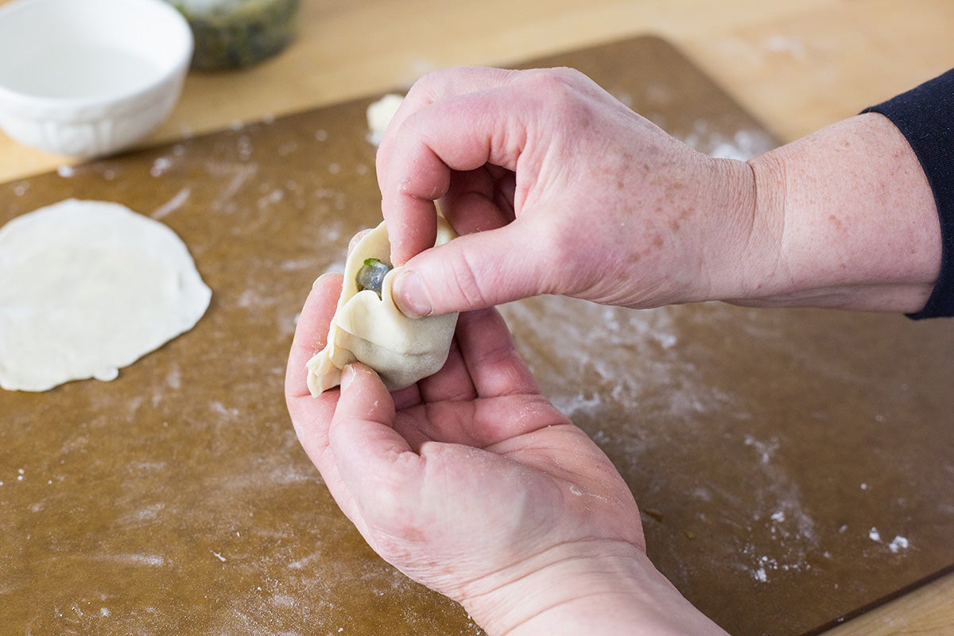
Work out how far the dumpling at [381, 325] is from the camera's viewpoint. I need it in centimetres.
About 47.6 cm.

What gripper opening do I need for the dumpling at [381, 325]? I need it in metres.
About 0.045 m.

